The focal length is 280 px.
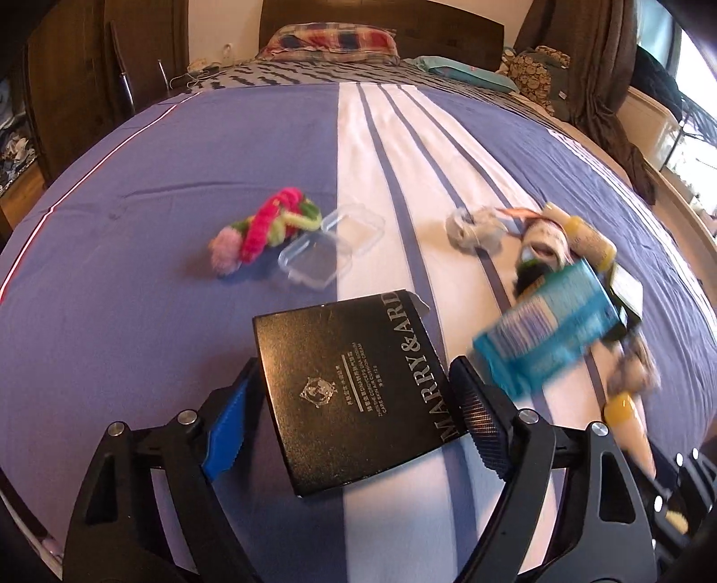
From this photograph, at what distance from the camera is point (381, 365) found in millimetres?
101

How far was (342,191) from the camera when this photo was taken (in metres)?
0.21

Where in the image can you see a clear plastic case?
[332,247]

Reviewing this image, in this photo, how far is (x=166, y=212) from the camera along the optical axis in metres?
0.18

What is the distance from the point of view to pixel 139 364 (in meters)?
0.11

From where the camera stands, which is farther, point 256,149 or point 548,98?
point 548,98

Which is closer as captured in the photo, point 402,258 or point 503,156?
point 402,258

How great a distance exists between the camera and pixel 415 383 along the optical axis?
99 millimetres

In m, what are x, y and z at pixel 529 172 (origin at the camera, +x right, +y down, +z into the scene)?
(0.225, -0.155, 0.291)

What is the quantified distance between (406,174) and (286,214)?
13.7cm

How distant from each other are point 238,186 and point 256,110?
0.888 feet

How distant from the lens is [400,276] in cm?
15.8

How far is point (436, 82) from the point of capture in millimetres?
775

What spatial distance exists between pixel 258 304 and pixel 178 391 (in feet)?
0.20

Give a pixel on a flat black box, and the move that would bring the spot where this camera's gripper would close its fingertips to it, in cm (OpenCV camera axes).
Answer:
[354,386], offset (-0.1, 0.0, -3.6)

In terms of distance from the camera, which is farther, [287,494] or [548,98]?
[548,98]

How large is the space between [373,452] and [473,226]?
14.9 centimetres

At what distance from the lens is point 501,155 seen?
0.31 metres

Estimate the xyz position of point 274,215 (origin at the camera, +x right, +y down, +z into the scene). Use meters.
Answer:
(-0.047, -0.041, 0.144)
